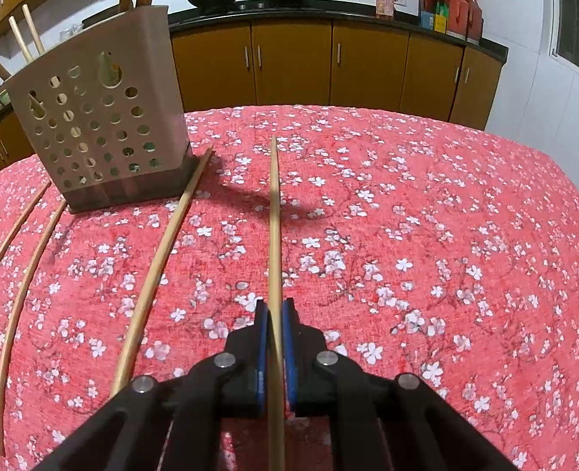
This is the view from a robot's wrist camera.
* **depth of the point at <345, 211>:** 183 millimeters.
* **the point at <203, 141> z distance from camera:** 252 millimeters.
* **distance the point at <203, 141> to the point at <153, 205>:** 100 millimeters.
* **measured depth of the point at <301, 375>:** 73 millimeters.
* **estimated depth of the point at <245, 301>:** 135 millimeters.
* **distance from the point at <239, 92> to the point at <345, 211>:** 1256 millimeters.
